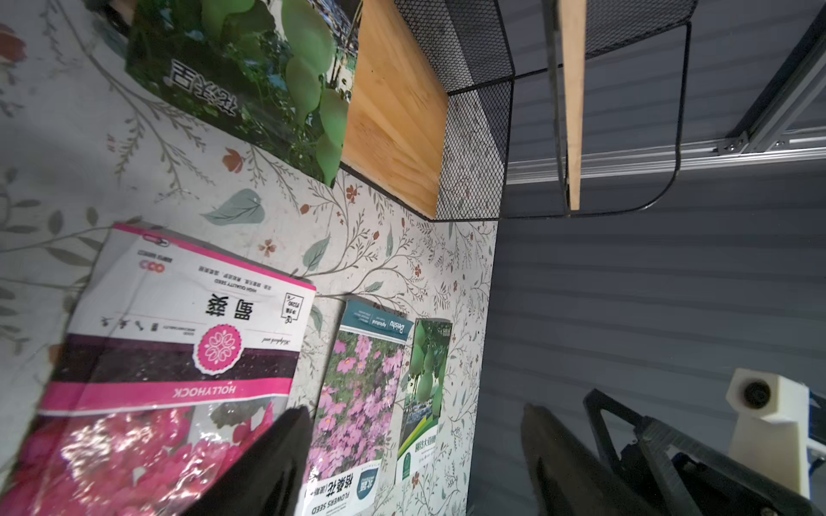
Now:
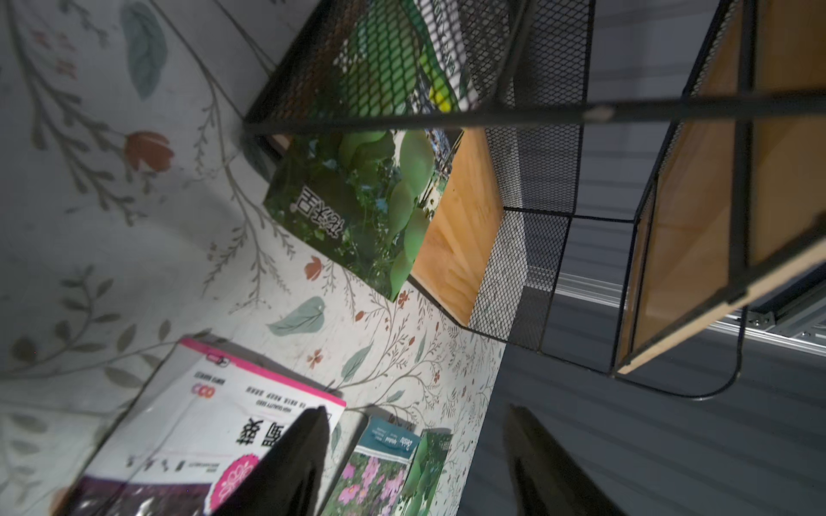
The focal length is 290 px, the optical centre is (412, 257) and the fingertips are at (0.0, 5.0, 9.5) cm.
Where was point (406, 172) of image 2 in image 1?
[298, 46]
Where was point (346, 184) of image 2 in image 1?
[223, 58]
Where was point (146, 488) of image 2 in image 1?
[129, 342]
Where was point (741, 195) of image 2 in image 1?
out of view
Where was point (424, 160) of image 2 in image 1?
[317, 33]
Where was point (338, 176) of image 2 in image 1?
[210, 48]
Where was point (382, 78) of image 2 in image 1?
out of view
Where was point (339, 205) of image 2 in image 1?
[223, 81]
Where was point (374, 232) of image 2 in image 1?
[278, 110]
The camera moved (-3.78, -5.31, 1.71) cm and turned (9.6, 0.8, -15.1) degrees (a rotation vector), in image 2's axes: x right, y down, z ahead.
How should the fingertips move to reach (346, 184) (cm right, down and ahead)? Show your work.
Match in image 1: (223, 58)
Lens distortion: small
Without the rotation = (223, 58) rotated by (-9.6, -0.8, 15.1) degrees = (284, 84)
Shift in y = 84 - 184 = -100 px
Pixels from centre = 84 - 257 = -173 px
Depth = (focal length · move down - pixels from centre · move ahead) / shift = (290 · (-5.31) - (-173) · 1.71) / (-100) = (-1539.9 - (-295.83)) / (-100) = -1244.07 / (-100) = 12.4 cm
Right of the camera ≈ -2.8 cm
Down from the camera ≈ -2.9 cm
From the fingertips = (right, down, depth) - fingertips = (-2.8, -2.9, 12.4) - (0.0, 5.0, 9.5) = (-2.8, -7.9, 2.9) cm
Between the fingers? no
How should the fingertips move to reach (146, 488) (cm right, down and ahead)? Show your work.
Match in image 1: (129, 342)
Lens distortion: small
Without the rotation = (129, 342) rotated by (-9.6, -0.8, 15.1) degrees = (89, 315)
Shift in y = 315 - 488 = -173 px
Pixels from centre = 315 - 257 = 58 px
Depth = (focal length · move down - pixels from centre · move ahead) / shift = (290 · (-5.31) - 58 · 1.71) / (-173) = (-1539.9 - 99.18) / (-173) = -1639.08 / (-173) = 9.5 cm
Right of the camera ≈ -8.7 cm
Down from the camera ≈ 7.1 cm
From the fingertips = (right, down, depth) - fingertips = (-8.7, 7.1, 9.5) - (0.0, 5.0, 9.5) = (-8.7, 2.1, 0.0) cm
Between the fingers? no
